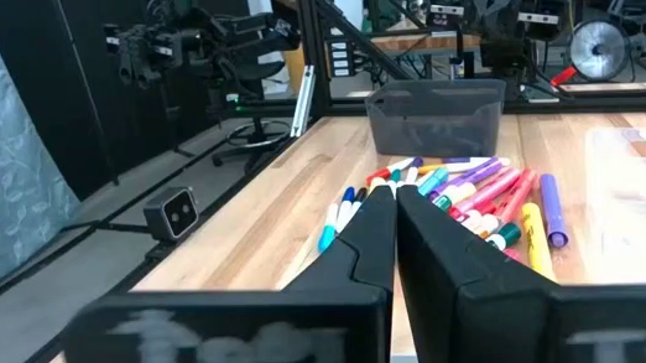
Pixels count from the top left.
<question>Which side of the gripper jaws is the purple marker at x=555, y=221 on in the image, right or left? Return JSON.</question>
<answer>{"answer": "right"}</answer>
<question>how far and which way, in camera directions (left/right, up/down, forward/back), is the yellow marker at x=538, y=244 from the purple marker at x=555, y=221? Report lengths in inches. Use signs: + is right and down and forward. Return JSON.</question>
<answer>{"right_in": -0.9, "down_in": 0.7, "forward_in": -0.7}</answer>
